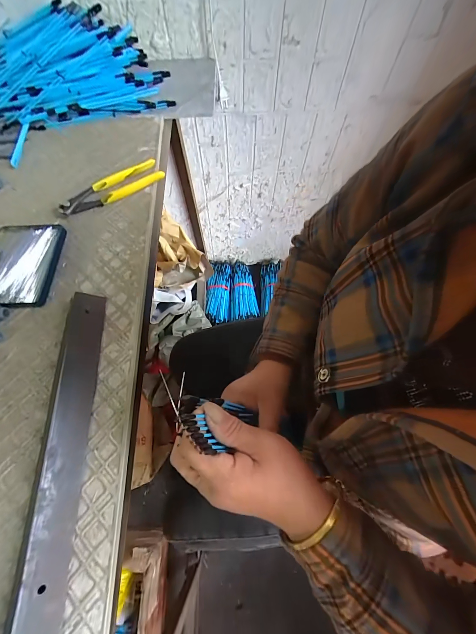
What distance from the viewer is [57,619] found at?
0.722ft

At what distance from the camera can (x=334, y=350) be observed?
0.778ft

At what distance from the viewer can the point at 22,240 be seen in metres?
0.381

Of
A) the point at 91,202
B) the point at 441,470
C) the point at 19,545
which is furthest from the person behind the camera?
the point at 91,202

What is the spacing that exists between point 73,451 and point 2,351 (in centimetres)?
16.1

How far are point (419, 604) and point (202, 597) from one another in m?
0.917

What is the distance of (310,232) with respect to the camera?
1.140ft

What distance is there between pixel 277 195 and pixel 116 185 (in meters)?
0.629

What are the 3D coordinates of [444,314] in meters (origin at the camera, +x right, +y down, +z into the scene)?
(0.130, -0.002, 0.166)

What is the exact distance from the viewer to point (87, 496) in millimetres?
259

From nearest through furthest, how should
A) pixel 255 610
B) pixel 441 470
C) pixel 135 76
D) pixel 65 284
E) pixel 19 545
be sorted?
pixel 441 470, pixel 19 545, pixel 65 284, pixel 135 76, pixel 255 610

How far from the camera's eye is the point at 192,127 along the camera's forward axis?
0.693m

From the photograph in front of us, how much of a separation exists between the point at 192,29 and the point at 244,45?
10.7 cm

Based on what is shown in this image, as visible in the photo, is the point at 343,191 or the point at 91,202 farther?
the point at 91,202

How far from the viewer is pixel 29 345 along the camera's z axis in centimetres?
32.1

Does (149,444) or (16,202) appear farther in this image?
(149,444)

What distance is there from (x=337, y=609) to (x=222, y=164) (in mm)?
915

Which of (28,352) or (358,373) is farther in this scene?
(28,352)

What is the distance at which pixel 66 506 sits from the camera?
0.249 m

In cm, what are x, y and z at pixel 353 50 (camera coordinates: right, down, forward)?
(25.1, -58.0, 57.4)

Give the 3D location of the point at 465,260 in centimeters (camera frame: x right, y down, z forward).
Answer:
(13.6, -3.4, 15.7)

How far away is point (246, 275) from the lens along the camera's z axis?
116.5cm

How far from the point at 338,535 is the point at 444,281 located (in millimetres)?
197
